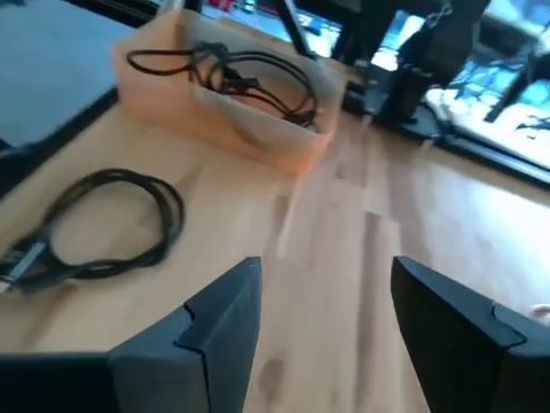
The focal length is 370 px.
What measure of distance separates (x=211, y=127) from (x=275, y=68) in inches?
6.79

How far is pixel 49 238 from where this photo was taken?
29.6 centimetres

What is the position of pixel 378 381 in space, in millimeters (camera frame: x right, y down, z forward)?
(84, 141, 293)

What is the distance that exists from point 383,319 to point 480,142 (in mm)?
451

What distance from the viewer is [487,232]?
0.48 meters

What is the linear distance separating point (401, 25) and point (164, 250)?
821mm

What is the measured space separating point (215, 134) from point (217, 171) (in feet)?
0.16

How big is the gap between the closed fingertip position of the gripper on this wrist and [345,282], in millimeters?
257

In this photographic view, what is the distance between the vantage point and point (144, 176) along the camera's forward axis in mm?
372

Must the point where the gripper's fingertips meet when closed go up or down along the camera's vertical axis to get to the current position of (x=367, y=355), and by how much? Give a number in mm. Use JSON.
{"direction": "down", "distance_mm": 106}

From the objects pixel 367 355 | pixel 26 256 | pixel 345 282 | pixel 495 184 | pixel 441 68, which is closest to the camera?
pixel 26 256

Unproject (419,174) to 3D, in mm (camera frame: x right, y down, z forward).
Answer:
(211, -46, 527)

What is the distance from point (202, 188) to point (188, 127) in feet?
0.30

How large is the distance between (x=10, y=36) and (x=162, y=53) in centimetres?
19.3

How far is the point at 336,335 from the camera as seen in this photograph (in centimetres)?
31.2

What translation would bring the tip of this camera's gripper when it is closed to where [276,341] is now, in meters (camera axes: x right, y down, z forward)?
(-0.015, 0.088, 0.186)

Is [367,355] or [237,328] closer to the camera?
[237,328]

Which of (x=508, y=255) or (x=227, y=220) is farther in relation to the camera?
(x=508, y=255)

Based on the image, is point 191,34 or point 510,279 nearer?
point 510,279

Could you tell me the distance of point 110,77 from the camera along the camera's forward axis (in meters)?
0.48

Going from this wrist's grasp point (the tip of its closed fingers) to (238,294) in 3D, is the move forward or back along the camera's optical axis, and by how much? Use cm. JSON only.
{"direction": "back", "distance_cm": 2.9}

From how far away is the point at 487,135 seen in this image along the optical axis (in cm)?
64.8

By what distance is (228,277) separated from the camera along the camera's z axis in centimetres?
9.0

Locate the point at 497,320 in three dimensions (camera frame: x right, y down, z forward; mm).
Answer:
(41, 21, 65)

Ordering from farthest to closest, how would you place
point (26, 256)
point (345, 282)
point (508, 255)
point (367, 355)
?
point (508, 255) → point (345, 282) → point (367, 355) → point (26, 256)

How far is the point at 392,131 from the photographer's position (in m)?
0.59

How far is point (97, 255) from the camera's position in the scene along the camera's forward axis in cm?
30.5
